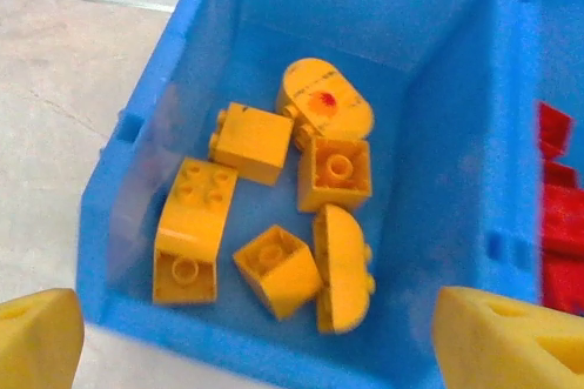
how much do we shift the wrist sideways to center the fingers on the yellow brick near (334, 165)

right 4.5 centimetres

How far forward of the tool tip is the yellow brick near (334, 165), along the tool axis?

15.8 centimetres

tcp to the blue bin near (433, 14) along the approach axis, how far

20.9 centimetres

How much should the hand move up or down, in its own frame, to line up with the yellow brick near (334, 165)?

down 5.4 centimetres

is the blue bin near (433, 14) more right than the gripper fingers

yes

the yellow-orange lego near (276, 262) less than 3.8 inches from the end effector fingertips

no

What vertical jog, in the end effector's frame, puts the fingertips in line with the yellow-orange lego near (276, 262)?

down 9.1 centimetres

